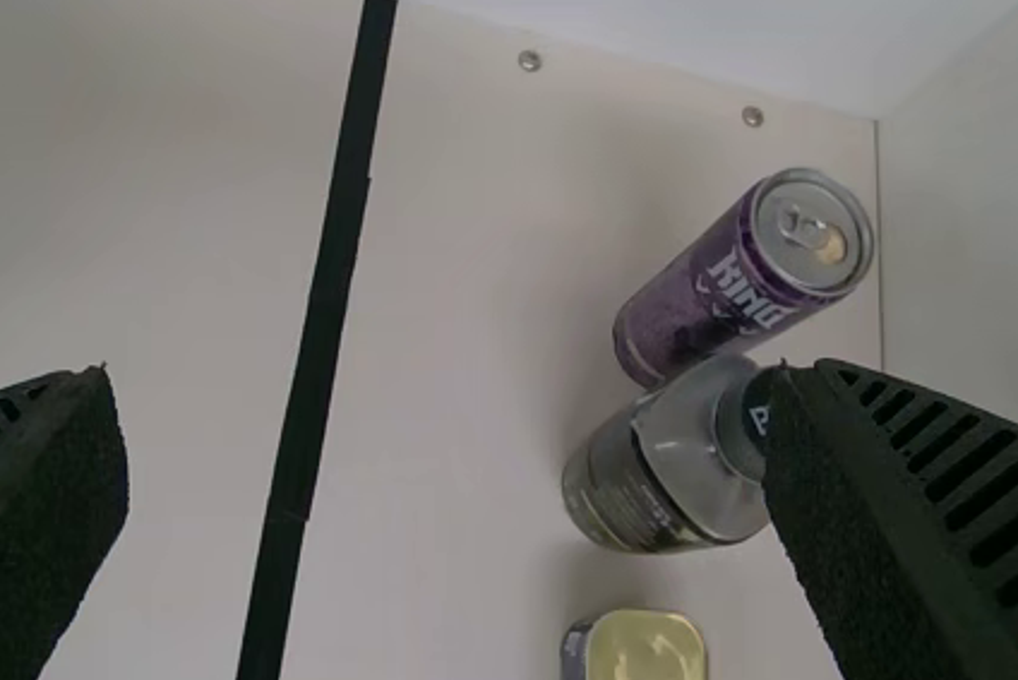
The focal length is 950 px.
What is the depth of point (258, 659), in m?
0.410
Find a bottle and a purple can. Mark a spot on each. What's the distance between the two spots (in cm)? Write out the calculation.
Bottle: pixel (663, 476), depth ≈ 35.6 cm
Purple can: pixel (791, 248), depth ≈ 36.3 cm
Gap across the image ≈ 10.0 cm
Depth gap = 36.3 - 35.6 = 0.7 cm
Distance = sqrt(gap across the image^2 + depth gap^2) = sqrt(10.0^2 + 0.7^2) = 10.0 cm
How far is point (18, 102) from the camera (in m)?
0.459
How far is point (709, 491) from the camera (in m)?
0.348
